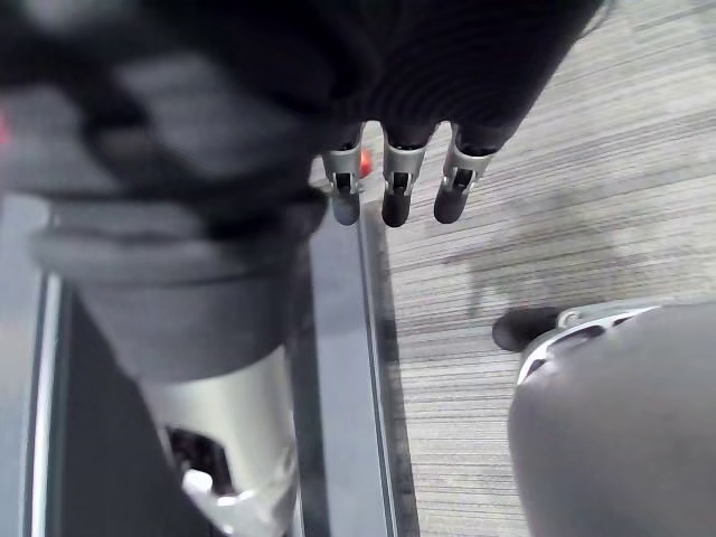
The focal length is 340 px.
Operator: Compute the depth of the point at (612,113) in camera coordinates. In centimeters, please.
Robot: Approximately 55.6 cm.
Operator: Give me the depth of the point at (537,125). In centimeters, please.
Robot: Approximately 60.3 cm.
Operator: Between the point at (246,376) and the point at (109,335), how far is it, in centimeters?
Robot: Around 2.6 cm, point to point.
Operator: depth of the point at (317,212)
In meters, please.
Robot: 0.064 m.
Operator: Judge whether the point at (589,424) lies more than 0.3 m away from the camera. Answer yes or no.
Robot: no
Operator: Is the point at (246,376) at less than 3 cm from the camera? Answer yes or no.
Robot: no
